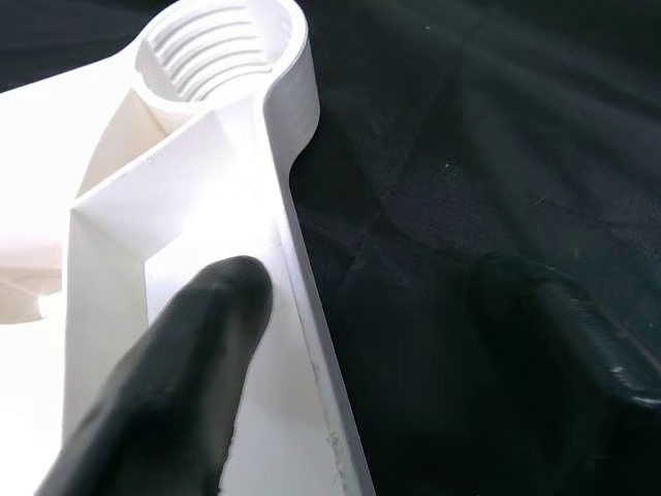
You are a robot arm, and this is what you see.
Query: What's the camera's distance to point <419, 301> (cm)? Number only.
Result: 11.2
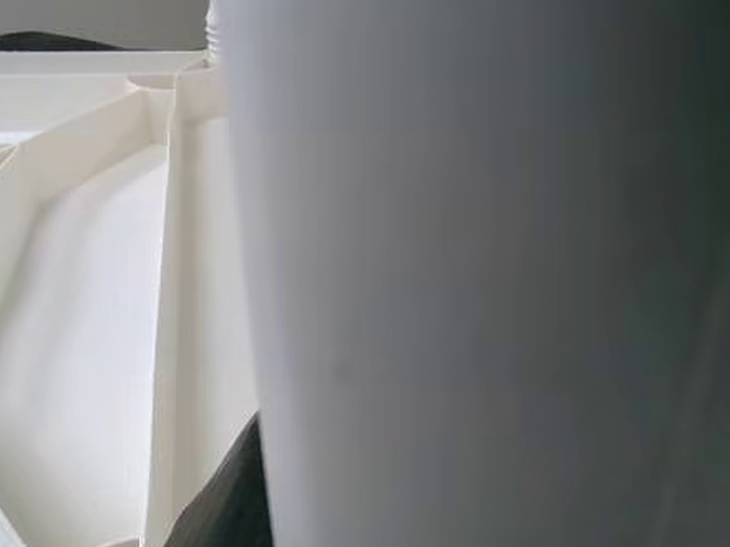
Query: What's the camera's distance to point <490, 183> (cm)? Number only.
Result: 5.5
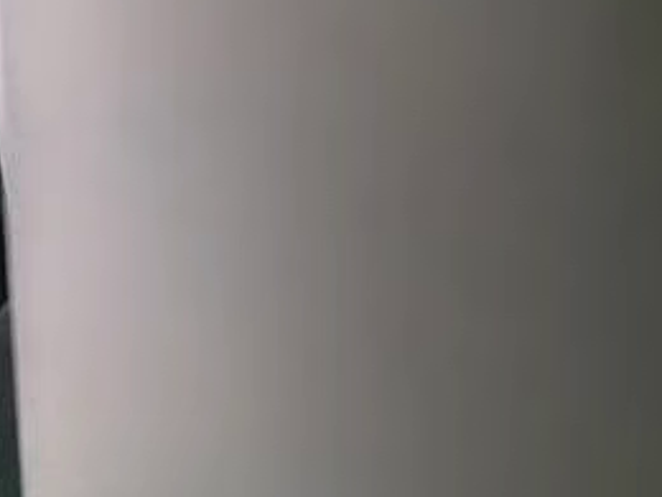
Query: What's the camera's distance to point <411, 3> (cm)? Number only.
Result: 5.5
